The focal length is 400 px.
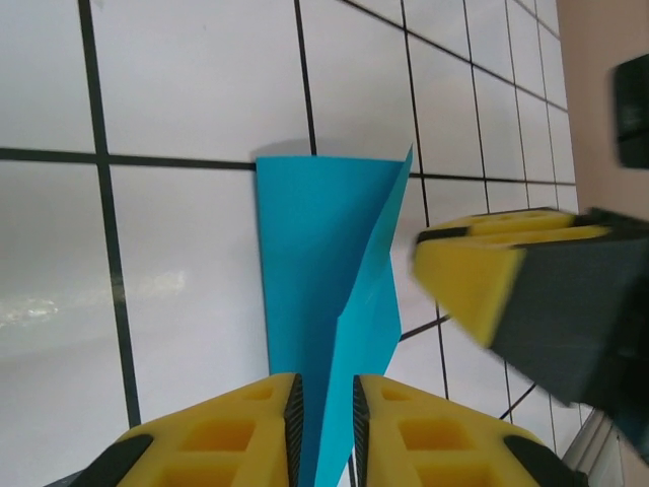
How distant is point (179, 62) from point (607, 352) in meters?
0.185

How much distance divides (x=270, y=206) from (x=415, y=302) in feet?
0.414

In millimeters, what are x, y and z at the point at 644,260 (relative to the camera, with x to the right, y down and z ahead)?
(95, 4, 117)

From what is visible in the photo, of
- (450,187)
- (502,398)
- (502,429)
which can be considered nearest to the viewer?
(502,429)

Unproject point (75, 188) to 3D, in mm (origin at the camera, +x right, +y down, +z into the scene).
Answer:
(-80, -19, 129)

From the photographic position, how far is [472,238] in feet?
0.475

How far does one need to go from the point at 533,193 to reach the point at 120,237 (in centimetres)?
41.7

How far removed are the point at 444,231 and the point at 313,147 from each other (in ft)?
0.272

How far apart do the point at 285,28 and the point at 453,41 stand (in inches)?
7.33

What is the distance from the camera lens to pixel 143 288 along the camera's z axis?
141 mm

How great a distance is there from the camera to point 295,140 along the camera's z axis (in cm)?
19.6

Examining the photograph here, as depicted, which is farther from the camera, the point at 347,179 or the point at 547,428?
the point at 547,428

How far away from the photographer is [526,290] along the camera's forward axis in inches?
4.89

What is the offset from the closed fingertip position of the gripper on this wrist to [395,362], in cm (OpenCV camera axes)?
(4.2, 3.5, 14.5)

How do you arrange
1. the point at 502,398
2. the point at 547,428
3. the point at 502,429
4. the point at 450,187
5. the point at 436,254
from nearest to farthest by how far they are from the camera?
the point at 502,429, the point at 436,254, the point at 450,187, the point at 502,398, the point at 547,428

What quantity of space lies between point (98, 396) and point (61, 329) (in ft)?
0.082

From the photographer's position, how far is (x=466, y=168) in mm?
322

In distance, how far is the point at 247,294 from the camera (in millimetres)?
171

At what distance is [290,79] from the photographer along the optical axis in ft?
0.644

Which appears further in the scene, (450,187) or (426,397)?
(450,187)

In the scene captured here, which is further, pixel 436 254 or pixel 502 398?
pixel 502 398

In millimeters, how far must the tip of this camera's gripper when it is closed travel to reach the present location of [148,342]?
79

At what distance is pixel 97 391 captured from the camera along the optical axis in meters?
0.129

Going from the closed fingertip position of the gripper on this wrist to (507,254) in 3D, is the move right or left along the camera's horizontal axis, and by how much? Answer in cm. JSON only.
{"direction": "right", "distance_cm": 5.6}

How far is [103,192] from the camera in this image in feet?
0.441

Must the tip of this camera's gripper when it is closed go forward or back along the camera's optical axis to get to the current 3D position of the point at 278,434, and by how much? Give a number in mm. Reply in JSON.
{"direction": "back", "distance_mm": 28}

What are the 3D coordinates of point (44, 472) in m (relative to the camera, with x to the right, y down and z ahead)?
(-0.082, 0.067, 0.118)
